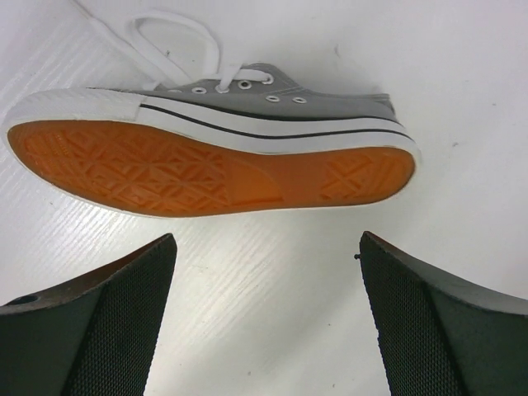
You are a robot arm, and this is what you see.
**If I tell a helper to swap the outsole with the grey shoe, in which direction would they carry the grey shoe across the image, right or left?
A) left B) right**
A

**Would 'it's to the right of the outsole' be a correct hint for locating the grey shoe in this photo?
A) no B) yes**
B

